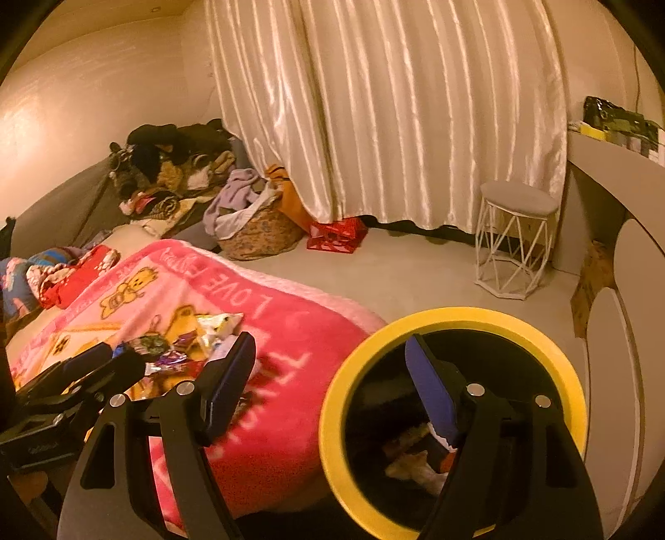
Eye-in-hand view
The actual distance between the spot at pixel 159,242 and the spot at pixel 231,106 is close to 4.6 ft.
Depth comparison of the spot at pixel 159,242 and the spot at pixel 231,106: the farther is the spot at pixel 231,106.
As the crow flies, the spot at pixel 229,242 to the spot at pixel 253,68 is 3.9 ft.
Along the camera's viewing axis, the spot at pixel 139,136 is 4.0 ft out.
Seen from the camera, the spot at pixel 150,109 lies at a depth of 5.2 ft.
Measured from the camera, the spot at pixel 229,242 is 4.9 ft away.
